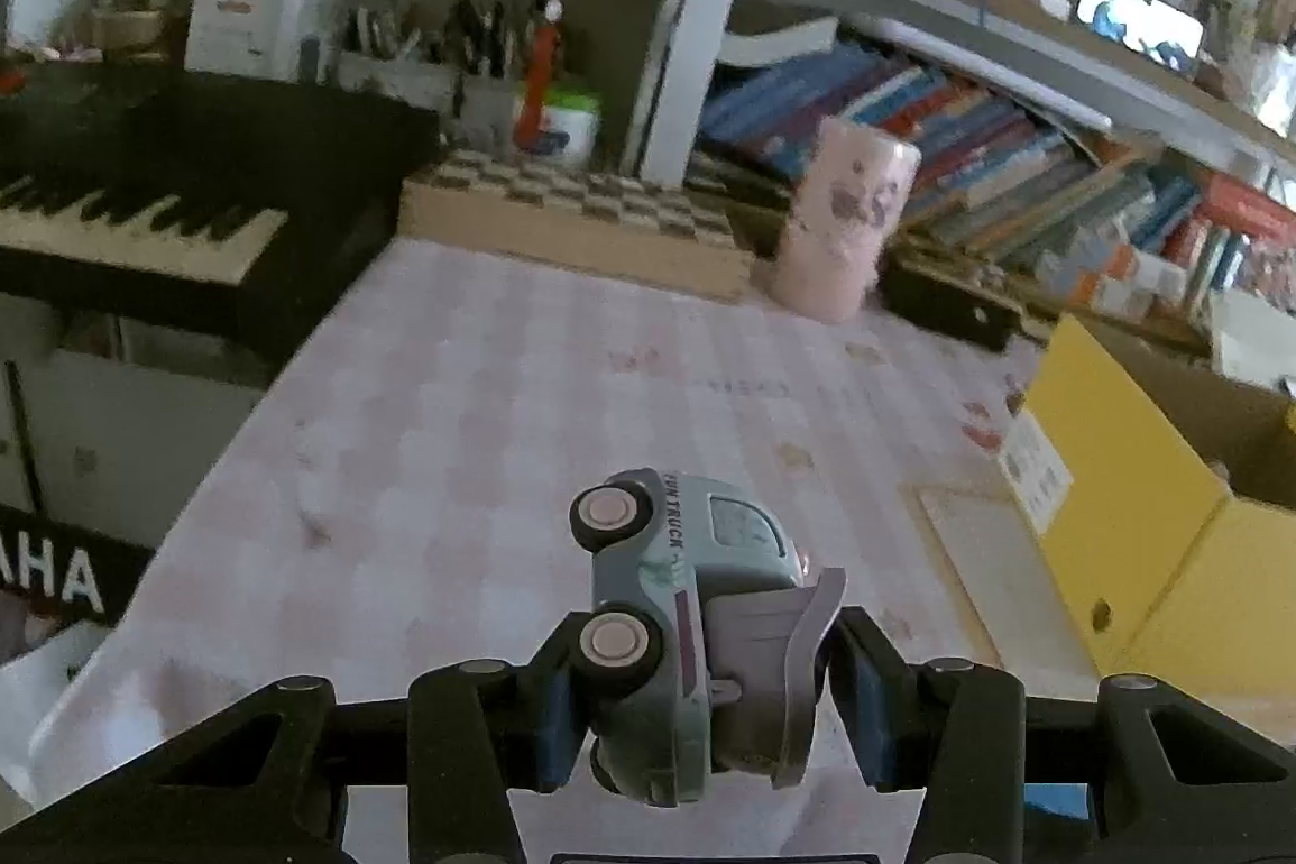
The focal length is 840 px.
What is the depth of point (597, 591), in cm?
12.9
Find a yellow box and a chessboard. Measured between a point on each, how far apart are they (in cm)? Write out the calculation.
Yellow box: pixel (1223, 551), depth ≈ 33.5 cm
Chessboard: pixel (618, 227), depth ≈ 63.6 cm
Difference across the image ≈ 37.7 cm
Depth difference = 63.6 - 33.5 = 30.1 cm
Distance = √(difference across the image² + depth difference²) = √(37.7² + 30.1²) = 48.2 cm
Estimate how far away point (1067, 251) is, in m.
0.910
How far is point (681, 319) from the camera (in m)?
0.619
